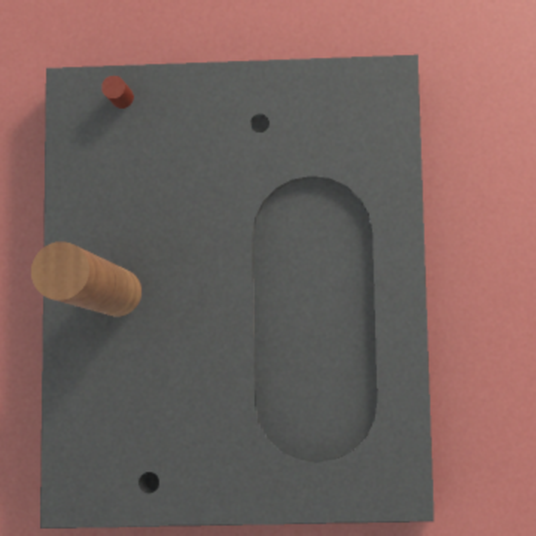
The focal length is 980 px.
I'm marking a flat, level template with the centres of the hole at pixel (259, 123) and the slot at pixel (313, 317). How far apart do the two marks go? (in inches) Approx. 3 in.
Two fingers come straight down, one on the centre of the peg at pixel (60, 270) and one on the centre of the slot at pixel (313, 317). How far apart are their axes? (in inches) Approx. 3 in.
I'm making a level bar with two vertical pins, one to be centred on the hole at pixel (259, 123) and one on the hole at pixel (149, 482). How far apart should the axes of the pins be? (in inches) Approx. 5 in.
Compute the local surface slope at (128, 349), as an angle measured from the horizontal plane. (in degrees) Approx. 0°.
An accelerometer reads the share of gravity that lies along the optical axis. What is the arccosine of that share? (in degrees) Approx. 9°.
